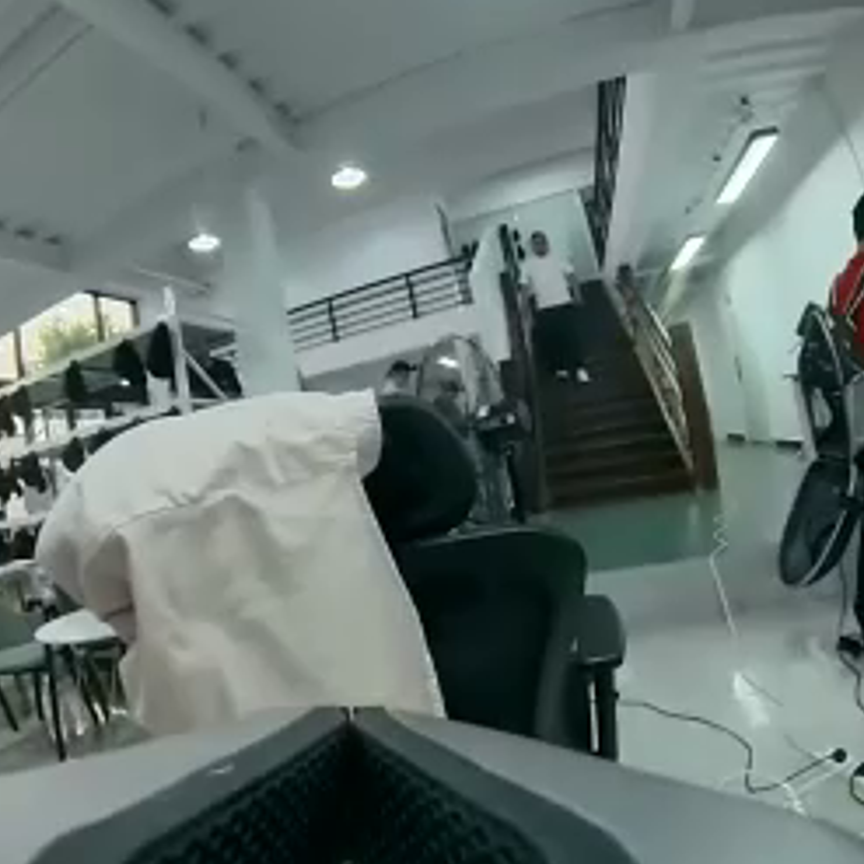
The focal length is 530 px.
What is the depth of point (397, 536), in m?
0.510
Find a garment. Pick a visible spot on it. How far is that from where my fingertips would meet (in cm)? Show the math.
Where the fingertips would meet: pixel (333, 696), depth ≈ 10.7 cm
Garment: pixel (229, 543), depth ≈ 36.6 cm
Ahead = object depth - fingertip depth = 36.6 - 10.7 = 25.9 cm
Right of the fingertips ≈ -9.0 cm
Down from the fingertips ≈ 1.6 cm
Total distance = sqrt(ahead^2 + right^2 + down^2) = sqrt(25.9^2 + (-9.0)^2 + 1.6^2) = 27.5 cm
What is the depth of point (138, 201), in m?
3.101
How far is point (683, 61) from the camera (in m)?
2.024
